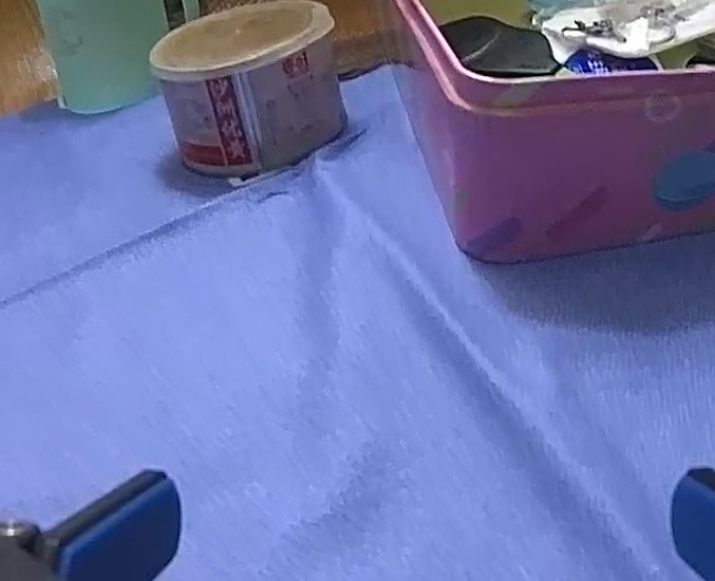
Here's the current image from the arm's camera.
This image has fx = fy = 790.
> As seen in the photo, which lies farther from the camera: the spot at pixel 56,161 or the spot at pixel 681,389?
spot at pixel 56,161
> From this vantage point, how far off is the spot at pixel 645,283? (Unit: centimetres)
25.4
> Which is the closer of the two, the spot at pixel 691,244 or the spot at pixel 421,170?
spot at pixel 691,244
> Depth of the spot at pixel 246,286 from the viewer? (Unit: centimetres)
27.6
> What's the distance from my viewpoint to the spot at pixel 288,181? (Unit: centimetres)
32.4
